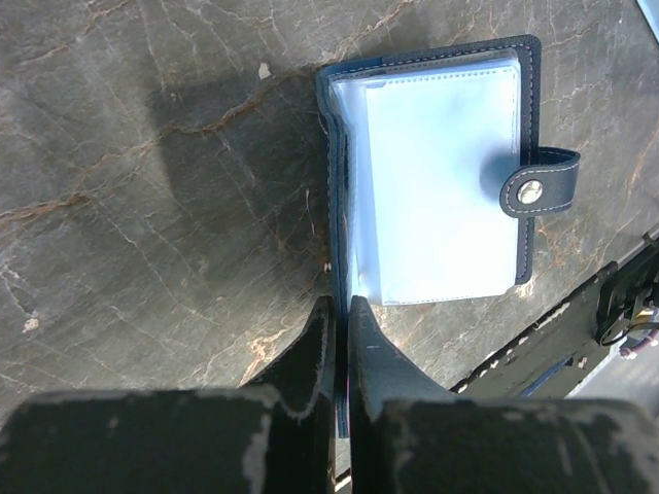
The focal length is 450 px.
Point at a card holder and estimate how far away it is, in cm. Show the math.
Pixel: (446, 179)
Endpoints: (435, 49), (465, 297)
Size in pixels = sqrt((465 - 435)^2 + (297 - 49)^2) = 250 px
Physical size: about 9.9 cm
Distance from the camera = focal length * physical size / size in pixels = 450 * 9.9 / 250 = 17.8 cm
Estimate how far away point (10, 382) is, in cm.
13.3
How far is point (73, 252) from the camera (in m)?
0.132
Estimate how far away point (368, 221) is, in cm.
17.3
